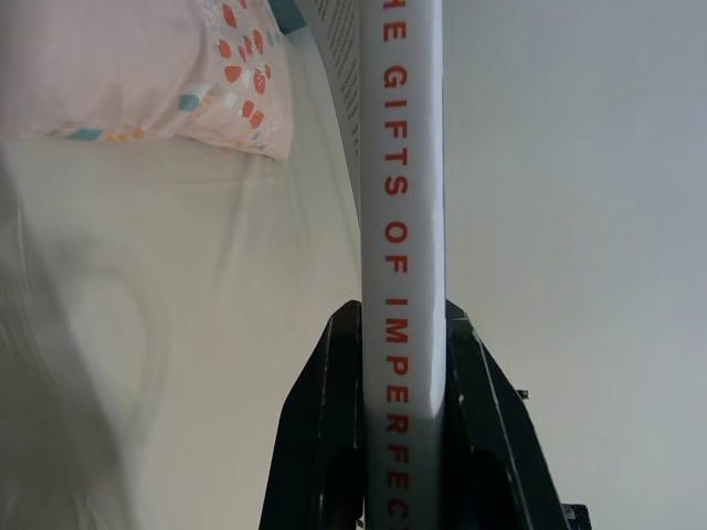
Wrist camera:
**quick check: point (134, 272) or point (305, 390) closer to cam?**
Point (305, 390).

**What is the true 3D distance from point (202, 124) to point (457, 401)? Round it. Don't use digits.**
Fifty-six centimetres.

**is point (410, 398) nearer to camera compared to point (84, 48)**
Yes.

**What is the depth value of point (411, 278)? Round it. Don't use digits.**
Seven centimetres.

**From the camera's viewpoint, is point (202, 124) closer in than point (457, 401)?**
No.

